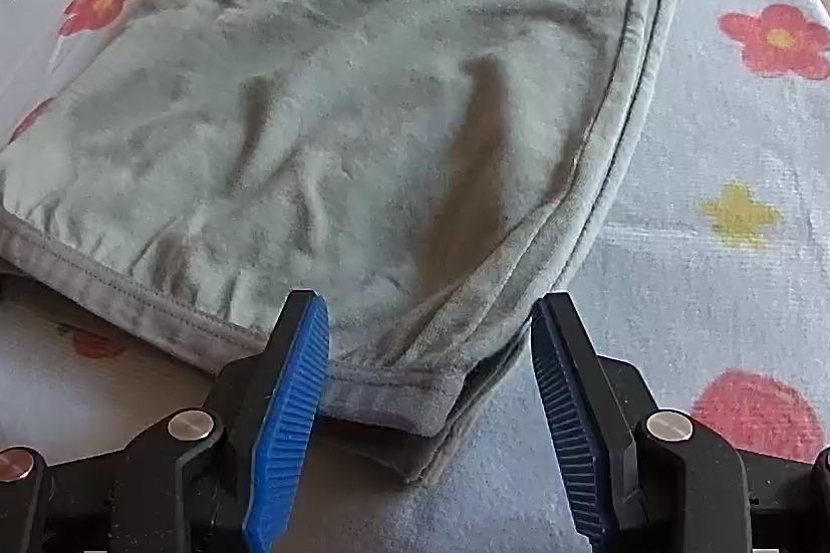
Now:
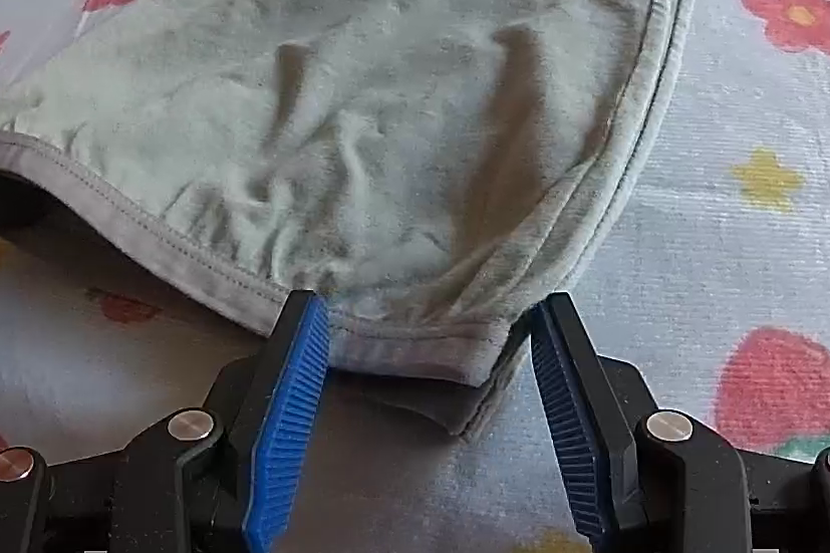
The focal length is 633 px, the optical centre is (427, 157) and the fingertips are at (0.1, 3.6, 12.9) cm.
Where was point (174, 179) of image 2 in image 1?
[138, 229]
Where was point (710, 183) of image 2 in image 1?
[680, 220]
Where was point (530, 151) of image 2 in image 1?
[494, 190]
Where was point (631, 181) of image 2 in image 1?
[598, 220]
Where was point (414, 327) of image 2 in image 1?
[370, 371]
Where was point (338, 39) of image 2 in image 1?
[304, 71]
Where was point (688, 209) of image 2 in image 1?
[657, 248]
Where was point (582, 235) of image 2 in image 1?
[543, 281]
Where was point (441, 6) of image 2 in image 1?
[409, 35]
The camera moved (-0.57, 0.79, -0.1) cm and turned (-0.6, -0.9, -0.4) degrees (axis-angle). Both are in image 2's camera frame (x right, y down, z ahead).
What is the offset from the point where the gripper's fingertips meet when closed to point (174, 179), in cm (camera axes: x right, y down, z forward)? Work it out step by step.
Match in image 1: (138, 229)
Lens distortion: too large to triangulate
Estimated depth ≈ 16.1 cm
Right of the camera ≈ -6.9 cm
Down from the camera ≈ 0.6 cm
Offset = (right, down, depth) - fingertips = (-6.9, 0.6, 16.1) - (0.1, 3.6, 12.9) = (-7.0, -3.0, 3.2) cm
Between the fingers? no
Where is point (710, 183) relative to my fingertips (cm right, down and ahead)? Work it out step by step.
Match in image 1: (680, 220)
Lens distortion: large, but it has little effect on this depth
Without the rotation = (680, 220) rotated by (0.6, 0.9, 0.4) degrees = (691, 216)
Shift in y = 216 - 183 = 33 px
Pixels from centre = 216 - 157 = 59 px
Depth = (focal length * move down - pixels from centre * move ahead) / shift = (633 * 0.79 - 59 * (-0.1)) / 33 = (500.07 - (-5.9)) / 33 = 505.97 / 33 = 15.3 cm
Right of the camera ≈ 7.3 cm
Down from the camera ≈ 0.7 cm
Offset = (right, down, depth) - fingertips = (7.3, 0.7, 15.3) - (0.1, 3.6, 12.9) = (7.2, -2.9, 2.4) cm
Between the fingers? no
